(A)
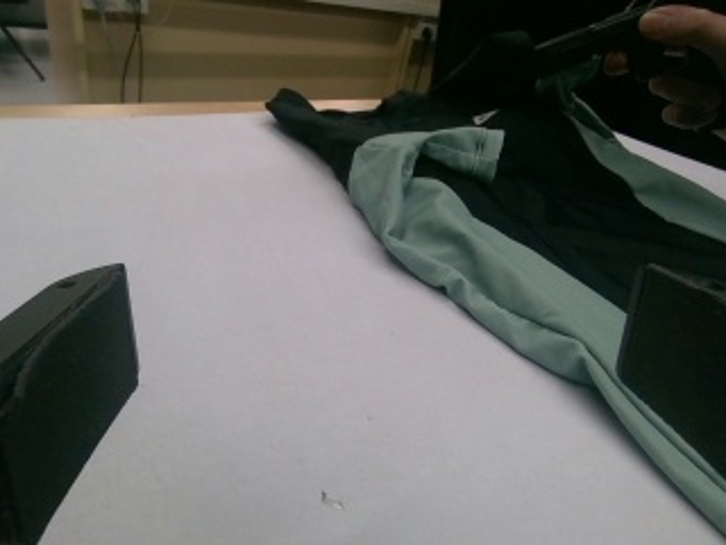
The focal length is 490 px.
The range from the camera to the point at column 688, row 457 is 7.5 in.
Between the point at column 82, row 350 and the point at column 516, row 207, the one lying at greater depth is the point at column 516, row 207.
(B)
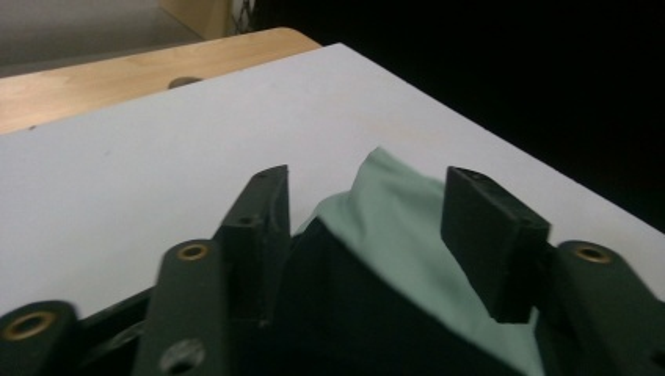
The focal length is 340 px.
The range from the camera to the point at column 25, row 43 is 54.8 in.
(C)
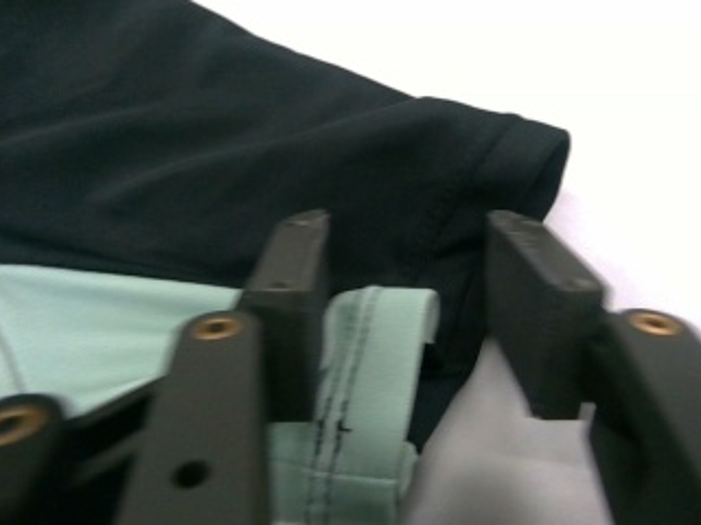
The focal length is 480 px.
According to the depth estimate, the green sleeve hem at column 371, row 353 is 3.2 in from the camera.
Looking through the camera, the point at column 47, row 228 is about 4.2 in away.
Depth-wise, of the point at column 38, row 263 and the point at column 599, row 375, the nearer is the point at column 599, row 375.
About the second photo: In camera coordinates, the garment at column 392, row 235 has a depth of 10.5 in.
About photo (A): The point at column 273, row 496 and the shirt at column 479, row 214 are 8.5 in apart.
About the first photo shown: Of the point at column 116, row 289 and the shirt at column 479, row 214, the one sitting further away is the shirt at column 479, row 214.
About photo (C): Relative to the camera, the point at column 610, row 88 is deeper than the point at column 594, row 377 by 2.5 in.
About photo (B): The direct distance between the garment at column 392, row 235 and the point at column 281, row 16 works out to 48.8 in.
